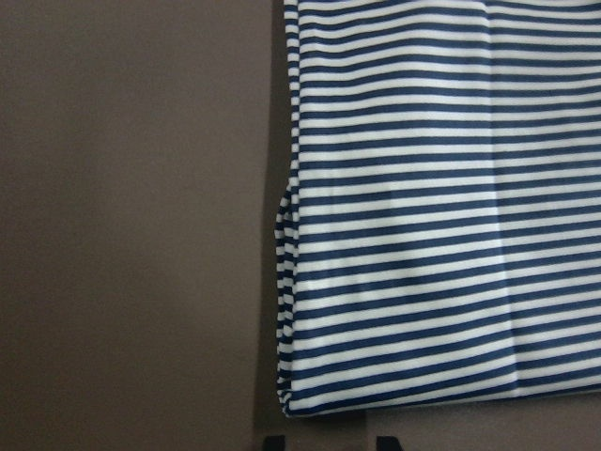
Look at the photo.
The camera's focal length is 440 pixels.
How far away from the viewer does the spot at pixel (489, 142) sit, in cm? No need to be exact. 18
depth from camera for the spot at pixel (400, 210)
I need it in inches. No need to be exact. 7
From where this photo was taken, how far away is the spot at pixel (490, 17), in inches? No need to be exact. 7
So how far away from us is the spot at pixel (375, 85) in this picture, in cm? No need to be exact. 18
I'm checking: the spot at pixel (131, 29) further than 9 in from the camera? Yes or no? no
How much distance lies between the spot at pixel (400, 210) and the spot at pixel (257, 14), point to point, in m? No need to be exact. 0.10
